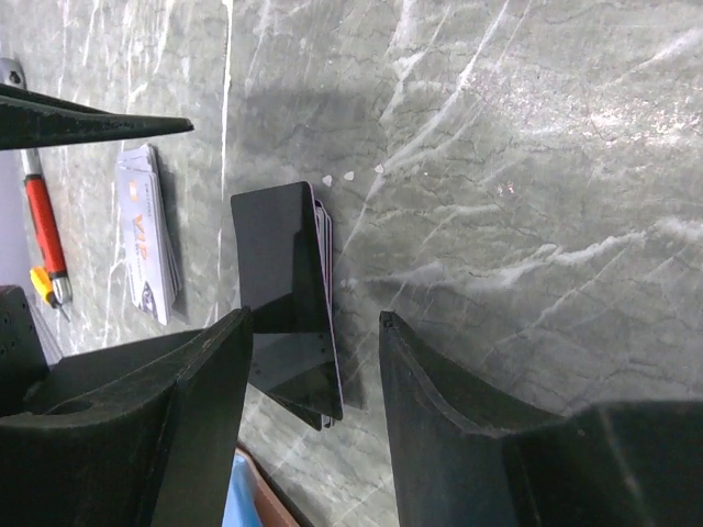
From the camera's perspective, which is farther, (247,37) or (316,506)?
(316,506)

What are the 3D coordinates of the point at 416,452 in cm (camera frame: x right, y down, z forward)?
(1.1, 3.3, 8.2)

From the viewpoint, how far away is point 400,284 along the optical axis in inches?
5.81

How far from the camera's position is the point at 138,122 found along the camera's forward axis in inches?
6.35

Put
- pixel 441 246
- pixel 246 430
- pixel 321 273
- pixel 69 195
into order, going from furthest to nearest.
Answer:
1. pixel 69 195
2. pixel 246 430
3. pixel 321 273
4. pixel 441 246

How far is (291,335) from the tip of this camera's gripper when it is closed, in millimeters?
38

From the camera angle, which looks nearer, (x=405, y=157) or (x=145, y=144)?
(x=405, y=157)

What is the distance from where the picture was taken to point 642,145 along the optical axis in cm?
9.5

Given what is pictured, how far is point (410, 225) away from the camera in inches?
5.53

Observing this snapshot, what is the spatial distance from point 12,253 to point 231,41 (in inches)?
24.71

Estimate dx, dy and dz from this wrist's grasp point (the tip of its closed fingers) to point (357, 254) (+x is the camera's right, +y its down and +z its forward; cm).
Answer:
(1.4, -2.1, 1.0)

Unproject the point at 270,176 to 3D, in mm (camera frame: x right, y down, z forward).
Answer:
(-32, -34, 186)

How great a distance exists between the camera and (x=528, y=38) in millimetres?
106

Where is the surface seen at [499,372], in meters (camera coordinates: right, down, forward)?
(0.039, 0.029, 0.128)

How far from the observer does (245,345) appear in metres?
0.137

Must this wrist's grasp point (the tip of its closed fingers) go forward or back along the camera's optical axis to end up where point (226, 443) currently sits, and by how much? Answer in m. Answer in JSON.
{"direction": "back", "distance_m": 0.036}

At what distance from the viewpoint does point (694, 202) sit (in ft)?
0.297

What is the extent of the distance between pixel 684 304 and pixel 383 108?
89 mm

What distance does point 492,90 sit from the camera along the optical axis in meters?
0.115

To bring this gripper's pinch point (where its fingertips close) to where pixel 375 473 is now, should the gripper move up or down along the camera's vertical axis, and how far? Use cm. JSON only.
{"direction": "down", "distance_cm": 5.9}

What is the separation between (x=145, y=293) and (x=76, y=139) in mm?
152

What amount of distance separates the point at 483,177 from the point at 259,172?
3.96 inches

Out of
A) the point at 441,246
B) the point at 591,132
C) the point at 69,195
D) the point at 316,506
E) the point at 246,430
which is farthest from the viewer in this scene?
the point at 69,195

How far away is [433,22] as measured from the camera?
0.400 ft

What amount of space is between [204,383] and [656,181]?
0.097 metres

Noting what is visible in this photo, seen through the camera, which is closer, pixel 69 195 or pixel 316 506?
pixel 316 506

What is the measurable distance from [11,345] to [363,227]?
145 millimetres
